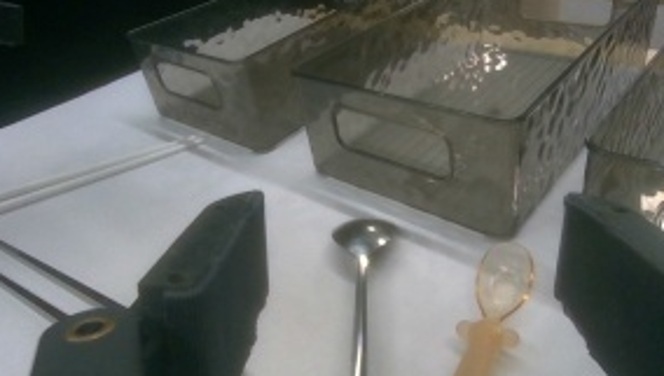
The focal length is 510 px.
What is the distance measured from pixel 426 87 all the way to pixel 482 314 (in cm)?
25.2

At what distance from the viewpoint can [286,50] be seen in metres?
0.38

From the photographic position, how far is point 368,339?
0.786 ft

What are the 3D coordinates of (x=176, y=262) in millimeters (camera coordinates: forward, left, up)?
(78, 23, -11)

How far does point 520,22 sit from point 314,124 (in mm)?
257

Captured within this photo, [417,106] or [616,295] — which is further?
[417,106]

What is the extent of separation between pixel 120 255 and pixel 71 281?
3.0cm

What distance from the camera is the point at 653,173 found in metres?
0.19

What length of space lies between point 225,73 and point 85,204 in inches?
5.47

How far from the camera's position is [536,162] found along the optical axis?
26.7 centimetres

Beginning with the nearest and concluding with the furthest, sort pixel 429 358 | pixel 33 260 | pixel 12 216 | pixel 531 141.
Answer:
pixel 429 358, pixel 531 141, pixel 33 260, pixel 12 216

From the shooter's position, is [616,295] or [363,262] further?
[363,262]

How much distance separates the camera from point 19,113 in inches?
25.65

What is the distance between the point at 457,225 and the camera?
0.29m

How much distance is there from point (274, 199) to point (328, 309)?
4.30 inches

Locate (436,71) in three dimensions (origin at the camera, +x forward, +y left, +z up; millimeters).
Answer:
(449, -93, 104)

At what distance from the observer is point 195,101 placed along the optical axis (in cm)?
41.9

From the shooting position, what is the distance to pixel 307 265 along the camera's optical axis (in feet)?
0.95

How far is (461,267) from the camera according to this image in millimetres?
267

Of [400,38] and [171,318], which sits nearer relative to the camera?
[171,318]

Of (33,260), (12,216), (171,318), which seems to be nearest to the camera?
(171,318)

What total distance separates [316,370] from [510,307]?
97mm

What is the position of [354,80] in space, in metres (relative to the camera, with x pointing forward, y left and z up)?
(0.370, -0.017, 0.078)
